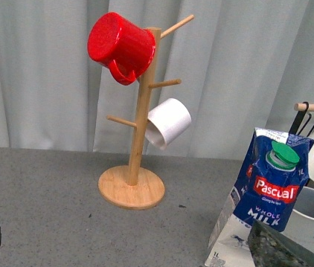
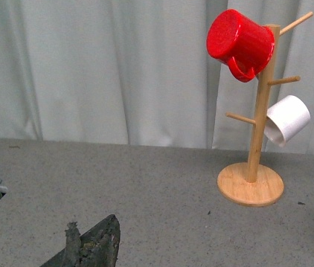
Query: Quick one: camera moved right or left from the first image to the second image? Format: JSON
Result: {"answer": "left"}
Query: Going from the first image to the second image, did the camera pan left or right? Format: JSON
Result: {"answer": "left"}
